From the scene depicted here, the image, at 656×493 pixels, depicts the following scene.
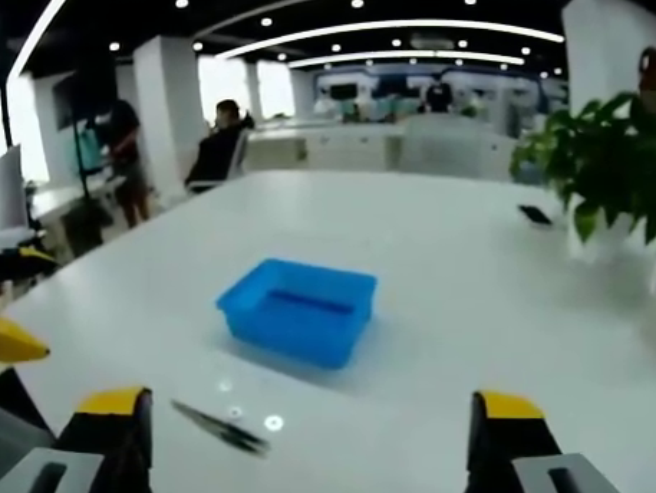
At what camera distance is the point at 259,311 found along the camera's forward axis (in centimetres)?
40.9

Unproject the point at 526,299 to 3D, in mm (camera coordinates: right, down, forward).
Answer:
(304, 81, 389)

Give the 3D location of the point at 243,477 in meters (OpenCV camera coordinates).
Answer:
(-0.069, 0.200, 0.198)

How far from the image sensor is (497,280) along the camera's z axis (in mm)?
441

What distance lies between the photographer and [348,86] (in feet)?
15.603

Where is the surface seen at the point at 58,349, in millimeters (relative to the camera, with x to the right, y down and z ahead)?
(-420, 166, 314)

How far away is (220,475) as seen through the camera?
0.198 meters

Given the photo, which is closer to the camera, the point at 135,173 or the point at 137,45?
the point at 135,173

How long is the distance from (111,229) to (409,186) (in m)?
2.271

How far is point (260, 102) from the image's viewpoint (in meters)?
5.052

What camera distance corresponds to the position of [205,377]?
306mm

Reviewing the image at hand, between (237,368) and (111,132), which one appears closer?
(237,368)

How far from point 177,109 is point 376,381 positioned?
3942 mm

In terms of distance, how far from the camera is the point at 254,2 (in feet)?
9.391

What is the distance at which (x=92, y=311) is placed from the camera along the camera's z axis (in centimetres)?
41.1

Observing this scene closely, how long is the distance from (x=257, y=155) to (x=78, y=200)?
7.481 feet

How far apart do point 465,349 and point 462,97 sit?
5.320 meters

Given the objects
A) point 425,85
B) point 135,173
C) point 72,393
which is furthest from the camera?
point 425,85

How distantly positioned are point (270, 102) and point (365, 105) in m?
1.746

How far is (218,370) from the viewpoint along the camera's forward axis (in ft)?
1.039

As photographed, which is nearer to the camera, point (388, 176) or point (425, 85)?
point (388, 176)

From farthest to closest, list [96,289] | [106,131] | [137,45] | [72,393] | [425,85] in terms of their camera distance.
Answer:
[425,85] > [137,45] > [106,131] > [96,289] > [72,393]

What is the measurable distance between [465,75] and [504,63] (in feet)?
2.921
